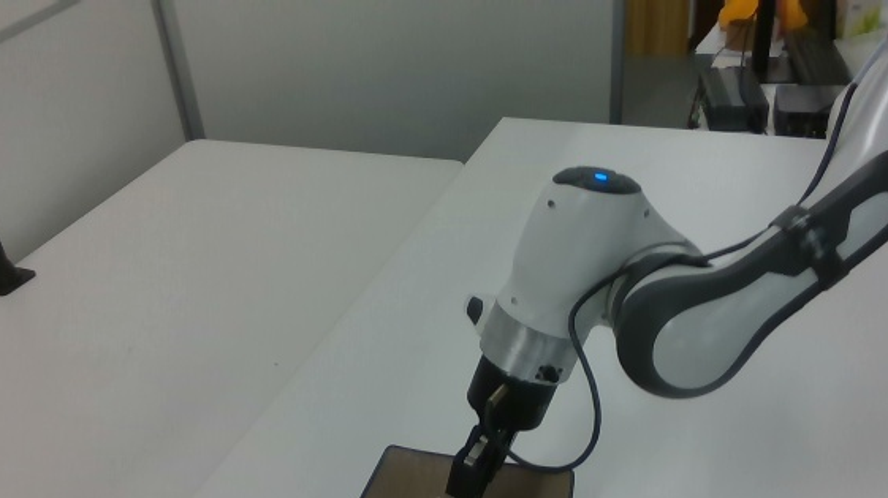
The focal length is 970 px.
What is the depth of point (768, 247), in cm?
70.8
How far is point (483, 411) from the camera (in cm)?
85.6
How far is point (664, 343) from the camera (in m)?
0.718
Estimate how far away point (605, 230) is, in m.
0.765
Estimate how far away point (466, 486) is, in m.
0.864
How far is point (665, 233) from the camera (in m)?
0.796
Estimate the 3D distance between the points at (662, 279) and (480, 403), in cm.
20.5
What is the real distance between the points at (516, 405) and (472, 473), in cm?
7.1
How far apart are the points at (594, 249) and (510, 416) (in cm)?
17.0
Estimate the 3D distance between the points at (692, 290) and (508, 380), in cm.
21.1
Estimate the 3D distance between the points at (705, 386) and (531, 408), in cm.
16.7
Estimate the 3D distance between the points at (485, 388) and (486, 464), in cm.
7.7
